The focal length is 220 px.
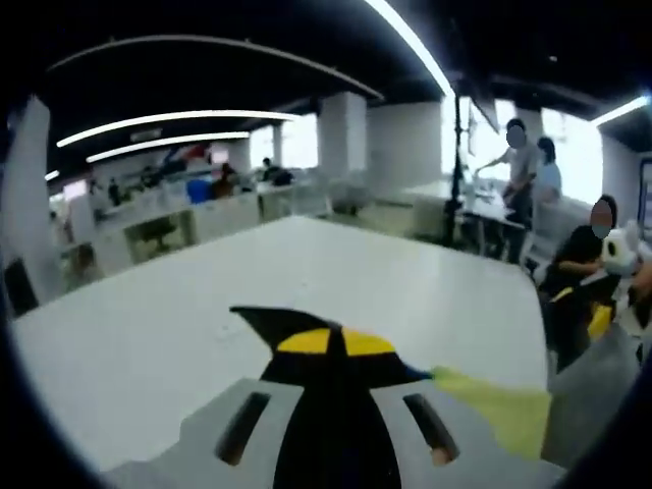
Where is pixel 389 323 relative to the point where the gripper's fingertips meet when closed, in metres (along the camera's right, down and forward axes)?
(0.111, 0.119, 0.274)

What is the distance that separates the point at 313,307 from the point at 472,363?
13.50 inches

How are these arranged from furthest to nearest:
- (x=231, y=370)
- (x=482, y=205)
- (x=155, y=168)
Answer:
1. (x=155, y=168)
2. (x=482, y=205)
3. (x=231, y=370)

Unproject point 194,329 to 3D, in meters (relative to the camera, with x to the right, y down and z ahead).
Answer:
(-0.293, 0.190, 0.352)

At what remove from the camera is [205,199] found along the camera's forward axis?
2.007 metres

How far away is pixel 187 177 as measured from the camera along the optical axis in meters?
4.865

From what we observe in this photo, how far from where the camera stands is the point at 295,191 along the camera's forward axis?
2.148 metres

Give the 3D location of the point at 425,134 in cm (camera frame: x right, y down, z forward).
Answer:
(203.8, -232.6, 419.7)

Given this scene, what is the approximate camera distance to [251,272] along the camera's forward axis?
0.597 metres

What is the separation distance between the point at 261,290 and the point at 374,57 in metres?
3.863

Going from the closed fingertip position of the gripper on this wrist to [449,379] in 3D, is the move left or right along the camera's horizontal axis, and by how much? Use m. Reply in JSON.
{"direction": "right", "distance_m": 0.179}

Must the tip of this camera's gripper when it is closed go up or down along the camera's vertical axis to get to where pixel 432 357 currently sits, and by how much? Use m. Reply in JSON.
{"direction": "down", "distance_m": 0.152}

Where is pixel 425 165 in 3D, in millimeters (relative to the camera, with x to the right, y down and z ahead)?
(2043, -1641, 4414)

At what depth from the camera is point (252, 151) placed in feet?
21.764

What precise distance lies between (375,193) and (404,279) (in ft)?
16.348

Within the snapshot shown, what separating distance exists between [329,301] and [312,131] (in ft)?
18.628

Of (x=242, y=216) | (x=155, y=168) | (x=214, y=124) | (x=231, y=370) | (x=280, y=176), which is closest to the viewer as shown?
(x=231, y=370)

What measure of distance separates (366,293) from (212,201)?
6.711 feet

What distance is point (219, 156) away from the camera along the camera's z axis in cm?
432.4

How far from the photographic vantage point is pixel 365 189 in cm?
368.4

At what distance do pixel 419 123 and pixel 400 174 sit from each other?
1323 millimetres

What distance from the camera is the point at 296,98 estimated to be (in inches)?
170.25

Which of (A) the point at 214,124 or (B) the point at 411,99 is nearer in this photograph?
(B) the point at 411,99

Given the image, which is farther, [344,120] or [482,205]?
[344,120]

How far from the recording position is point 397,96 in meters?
4.190

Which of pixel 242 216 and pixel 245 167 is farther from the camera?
pixel 245 167

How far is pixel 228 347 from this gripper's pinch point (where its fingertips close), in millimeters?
313
